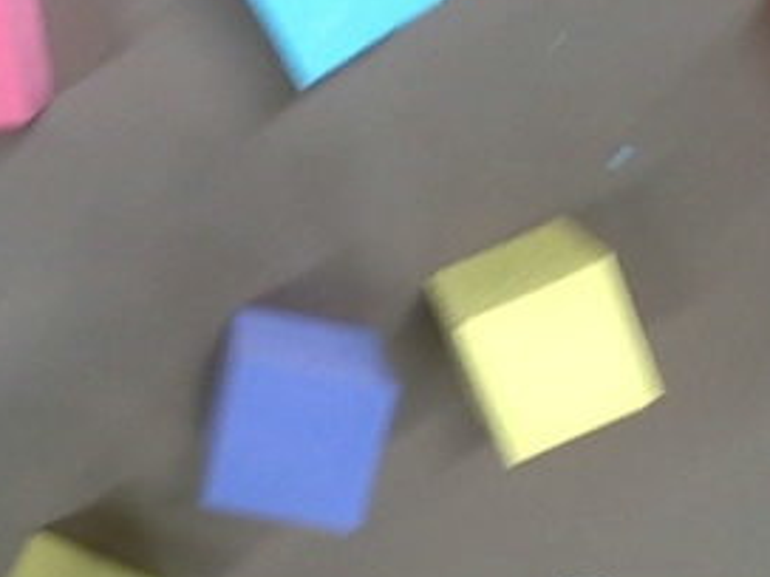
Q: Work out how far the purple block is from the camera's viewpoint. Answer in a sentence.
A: Its depth is about 406 millimeters.
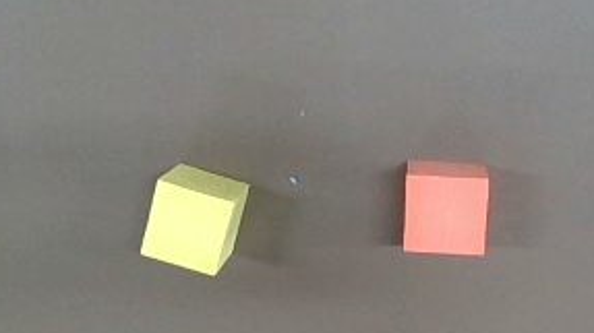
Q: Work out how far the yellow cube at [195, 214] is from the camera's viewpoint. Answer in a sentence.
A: Its depth is about 602 millimeters.
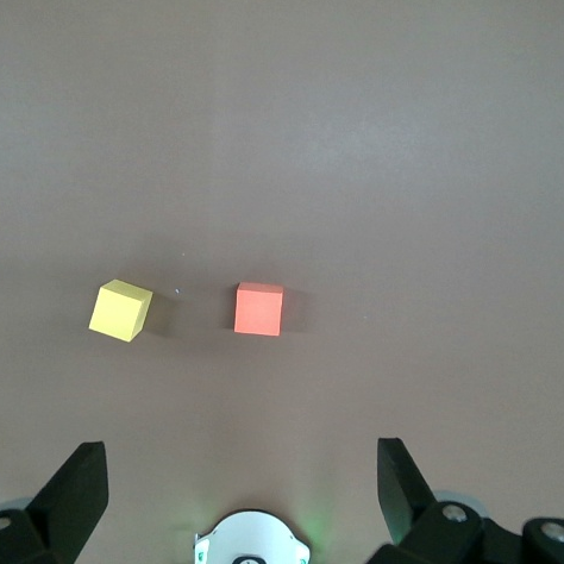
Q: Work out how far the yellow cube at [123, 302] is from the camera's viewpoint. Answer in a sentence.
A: Its depth is about 625 millimeters.
